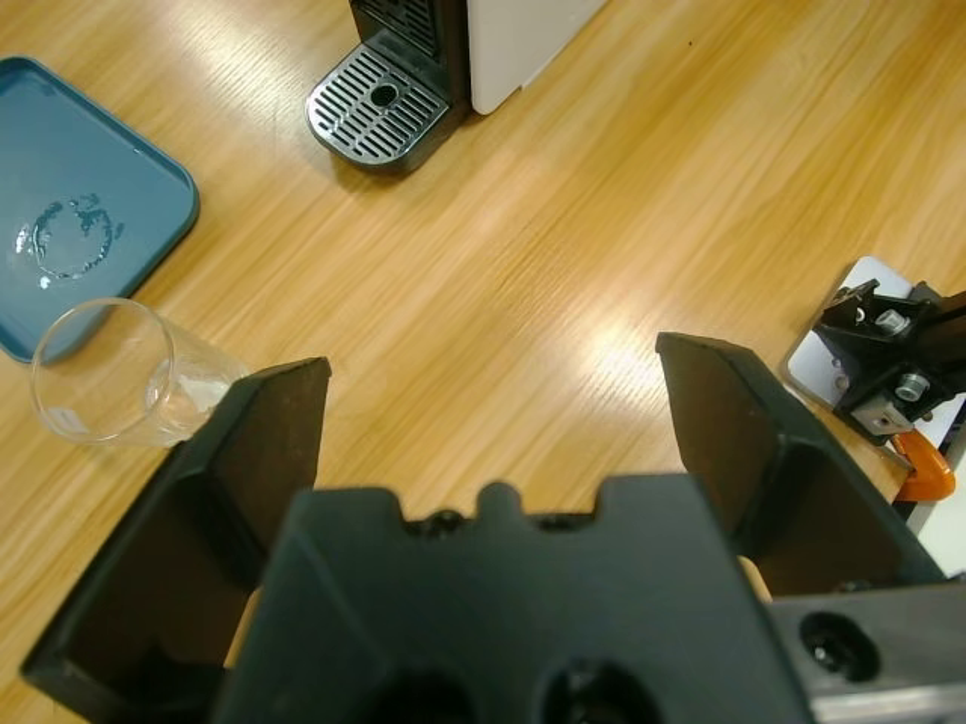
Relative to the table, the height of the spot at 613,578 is 244 mm.
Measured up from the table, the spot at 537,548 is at 241 mm.
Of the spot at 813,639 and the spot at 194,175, the spot at 813,639 is higher.
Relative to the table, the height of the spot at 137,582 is 227 mm.
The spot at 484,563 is 242 mm above the table.
